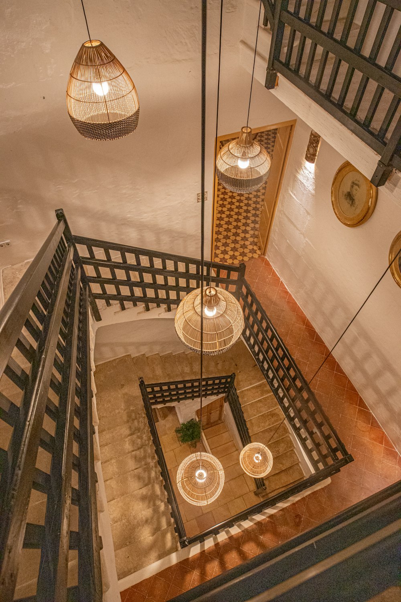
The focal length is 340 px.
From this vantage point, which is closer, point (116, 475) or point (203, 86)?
point (203, 86)

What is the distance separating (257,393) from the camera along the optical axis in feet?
21.5

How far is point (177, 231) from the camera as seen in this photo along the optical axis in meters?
6.66

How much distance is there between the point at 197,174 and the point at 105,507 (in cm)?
509

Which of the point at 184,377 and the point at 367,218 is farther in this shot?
the point at 184,377

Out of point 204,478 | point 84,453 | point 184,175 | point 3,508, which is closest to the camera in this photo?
point 3,508

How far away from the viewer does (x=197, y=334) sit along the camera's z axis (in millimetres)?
3094

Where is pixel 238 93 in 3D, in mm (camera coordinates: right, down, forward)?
(599, -3278, 5402)

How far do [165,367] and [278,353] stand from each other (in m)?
2.41

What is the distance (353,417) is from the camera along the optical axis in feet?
19.3

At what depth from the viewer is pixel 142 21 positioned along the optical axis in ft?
14.1

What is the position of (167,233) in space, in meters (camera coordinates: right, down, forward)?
(-0.64, -1.30, 6.60)

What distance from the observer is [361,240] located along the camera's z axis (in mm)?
5188

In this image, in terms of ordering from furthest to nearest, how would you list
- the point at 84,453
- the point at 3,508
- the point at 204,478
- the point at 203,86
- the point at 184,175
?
the point at 184,175 → the point at 204,478 → the point at 84,453 → the point at 3,508 → the point at 203,86

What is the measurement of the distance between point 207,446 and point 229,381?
2.82m

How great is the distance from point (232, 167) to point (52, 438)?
3.58 m

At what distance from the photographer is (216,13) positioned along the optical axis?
4.53 metres

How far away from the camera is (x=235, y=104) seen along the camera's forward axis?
5.51 meters

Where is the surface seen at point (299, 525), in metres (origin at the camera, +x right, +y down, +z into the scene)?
(1.49, 3.39, 5.16)

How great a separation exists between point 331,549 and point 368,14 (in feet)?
11.2

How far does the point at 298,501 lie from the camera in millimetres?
5414

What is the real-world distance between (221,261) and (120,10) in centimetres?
497
